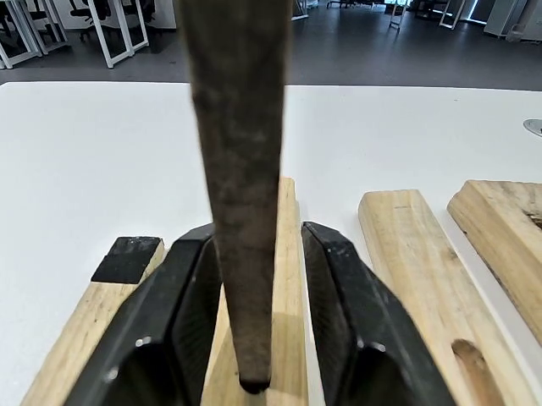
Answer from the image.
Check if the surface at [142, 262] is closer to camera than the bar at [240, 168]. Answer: No.
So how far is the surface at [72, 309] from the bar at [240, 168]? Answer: 13.6 cm.
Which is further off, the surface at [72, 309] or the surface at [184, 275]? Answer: The surface at [72, 309].
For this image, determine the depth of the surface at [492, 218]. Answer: 14.1 cm.
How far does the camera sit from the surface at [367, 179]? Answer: 20.3 cm.
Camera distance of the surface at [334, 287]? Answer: 6.1 cm.
